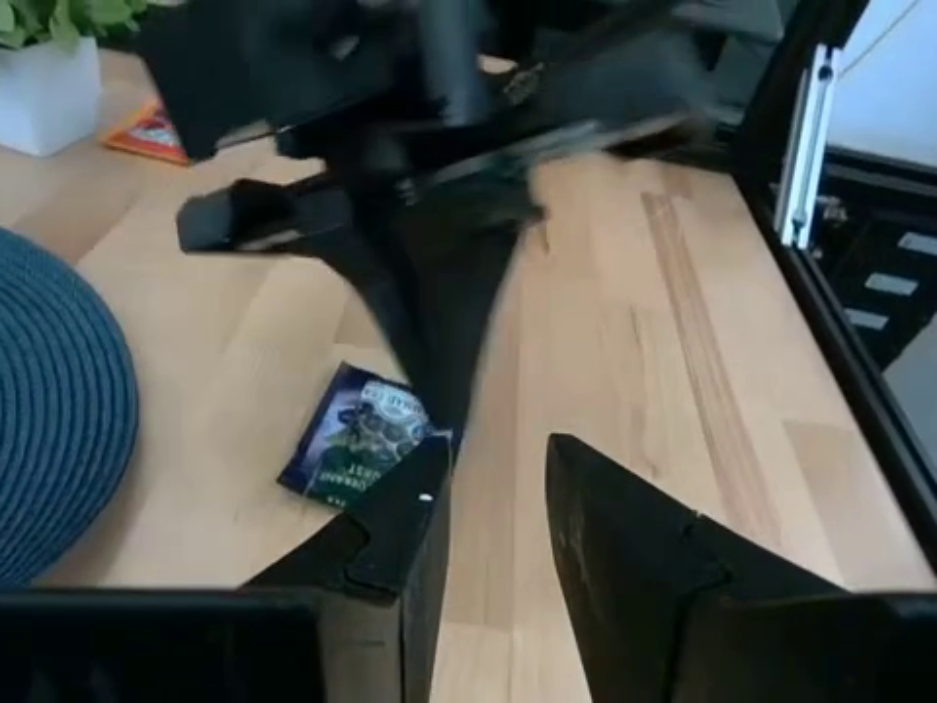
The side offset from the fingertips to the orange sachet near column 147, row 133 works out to 21.4 cm left.
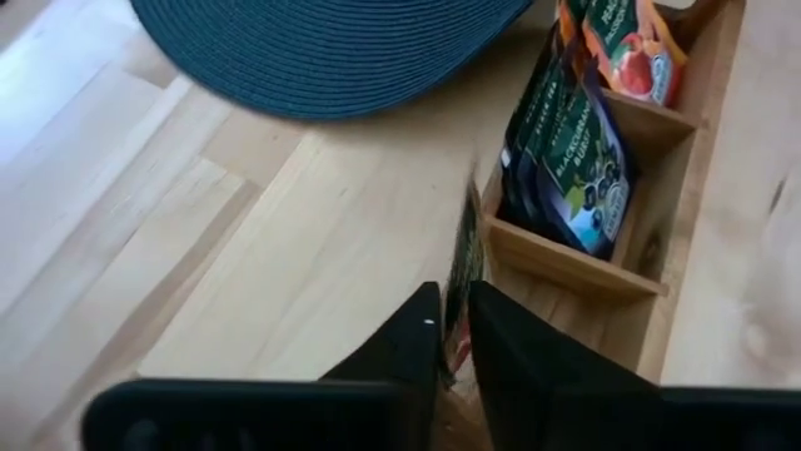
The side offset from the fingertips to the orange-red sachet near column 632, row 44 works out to 9.8 cm right.
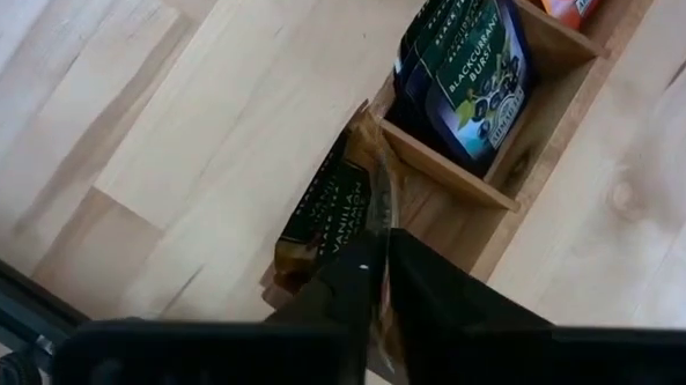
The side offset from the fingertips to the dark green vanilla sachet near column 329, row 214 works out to 1.2 cm left.
